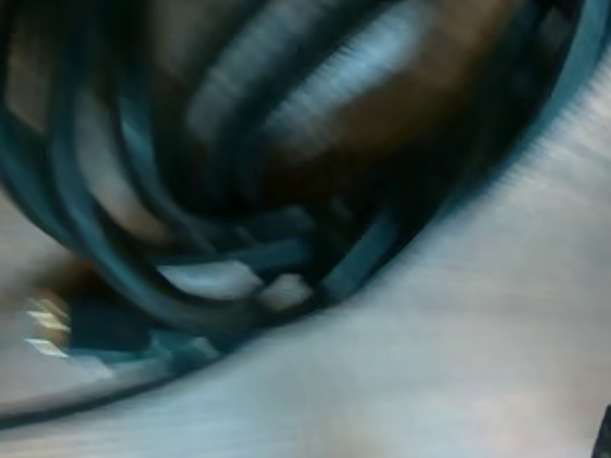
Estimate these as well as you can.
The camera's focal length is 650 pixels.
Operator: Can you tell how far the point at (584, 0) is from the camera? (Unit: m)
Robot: It's about 0.151 metres away.
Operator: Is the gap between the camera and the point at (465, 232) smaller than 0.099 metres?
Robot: no
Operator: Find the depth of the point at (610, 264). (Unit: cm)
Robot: The point at (610, 264) sits about 29.6 centimetres away.
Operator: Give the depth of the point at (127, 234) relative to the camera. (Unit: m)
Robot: About 0.139 metres.
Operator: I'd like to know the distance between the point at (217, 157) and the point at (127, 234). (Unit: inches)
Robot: Around 1.0 inches.
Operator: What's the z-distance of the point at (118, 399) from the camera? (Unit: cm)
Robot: The camera is 17.8 centimetres from the point at (118, 399).
